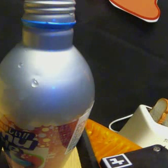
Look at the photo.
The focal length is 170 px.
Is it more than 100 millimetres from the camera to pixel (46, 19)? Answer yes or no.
No
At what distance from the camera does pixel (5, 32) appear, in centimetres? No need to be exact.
Close to 41 centimetres.
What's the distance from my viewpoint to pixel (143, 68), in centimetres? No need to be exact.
Somewhere near 45 centimetres.
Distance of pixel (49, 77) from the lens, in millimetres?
The depth is 76 millimetres.
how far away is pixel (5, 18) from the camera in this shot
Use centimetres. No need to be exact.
Depth: 39 centimetres.
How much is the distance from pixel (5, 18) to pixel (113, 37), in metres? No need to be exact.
I'd say 0.32 metres.
